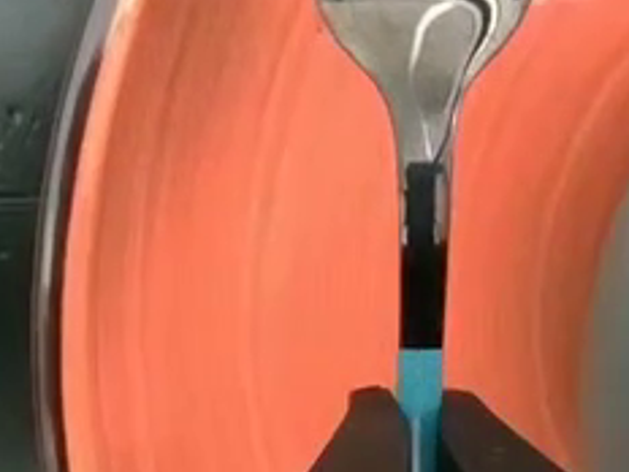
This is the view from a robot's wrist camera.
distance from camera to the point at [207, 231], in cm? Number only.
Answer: 12.1
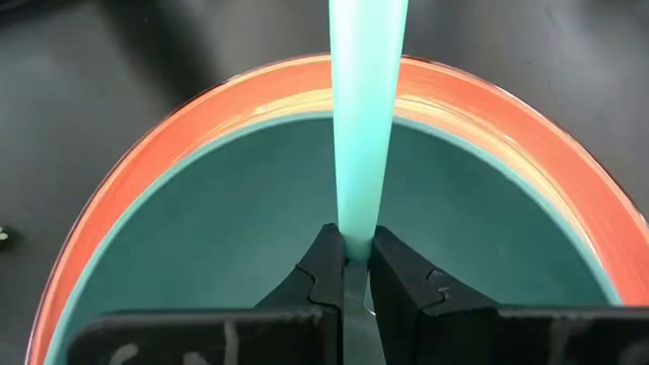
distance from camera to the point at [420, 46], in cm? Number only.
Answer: 21.9
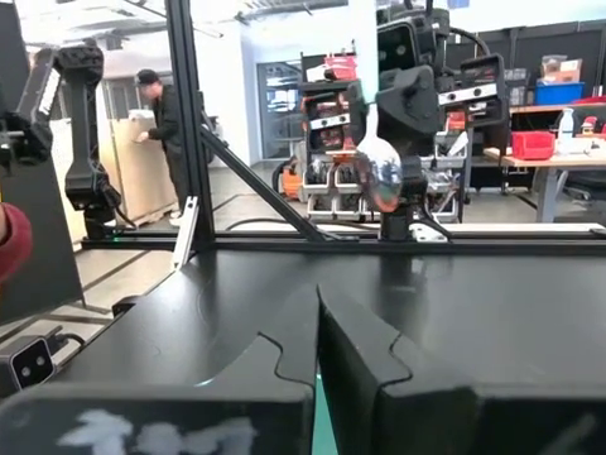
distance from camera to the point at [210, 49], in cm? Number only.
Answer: 458.8
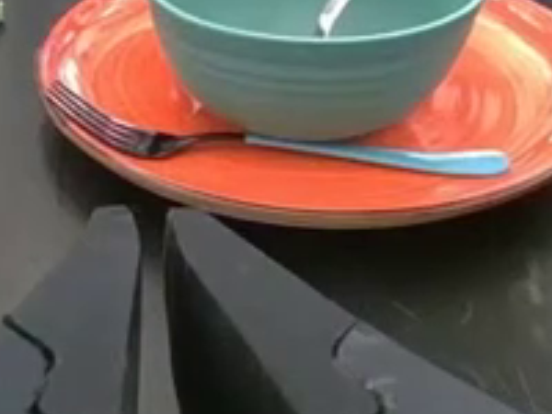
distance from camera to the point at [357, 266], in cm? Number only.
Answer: 37.2
